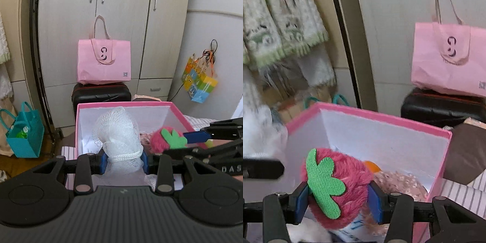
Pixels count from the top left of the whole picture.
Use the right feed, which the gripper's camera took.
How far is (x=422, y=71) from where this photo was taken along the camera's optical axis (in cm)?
75.5

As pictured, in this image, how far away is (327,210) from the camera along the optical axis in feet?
0.409

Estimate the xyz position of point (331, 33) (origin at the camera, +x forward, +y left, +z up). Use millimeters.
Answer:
(1099, 176, 519)

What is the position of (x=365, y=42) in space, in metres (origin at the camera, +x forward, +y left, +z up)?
(1.179, -0.015, 0.485)

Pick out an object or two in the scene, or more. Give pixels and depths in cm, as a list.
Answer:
- plush strawberry (350, 192): 13.1 cm

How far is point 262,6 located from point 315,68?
1.642 feet

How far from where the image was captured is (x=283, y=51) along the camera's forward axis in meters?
0.885

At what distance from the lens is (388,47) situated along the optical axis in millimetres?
901

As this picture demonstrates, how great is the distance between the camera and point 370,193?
0.129 m

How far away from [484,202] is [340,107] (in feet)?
0.845

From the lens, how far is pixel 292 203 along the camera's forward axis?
0.317 feet

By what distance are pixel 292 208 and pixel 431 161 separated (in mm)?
200

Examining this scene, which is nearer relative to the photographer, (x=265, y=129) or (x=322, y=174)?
(x=322, y=174)

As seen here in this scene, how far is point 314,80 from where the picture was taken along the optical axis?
120.3cm

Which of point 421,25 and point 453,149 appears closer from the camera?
point 453,149

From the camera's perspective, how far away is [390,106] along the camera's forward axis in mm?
1081

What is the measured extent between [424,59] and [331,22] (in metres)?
0.614

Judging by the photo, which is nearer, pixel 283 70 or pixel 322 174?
pixel 322 174
